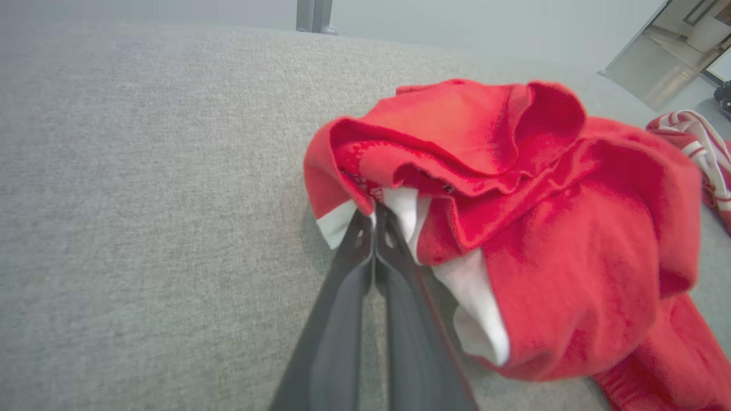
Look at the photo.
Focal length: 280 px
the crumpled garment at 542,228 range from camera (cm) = 9
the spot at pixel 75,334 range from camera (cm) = 9
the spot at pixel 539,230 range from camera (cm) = 9
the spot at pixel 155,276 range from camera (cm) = 11
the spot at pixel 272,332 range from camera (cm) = 11
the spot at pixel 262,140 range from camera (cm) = 16
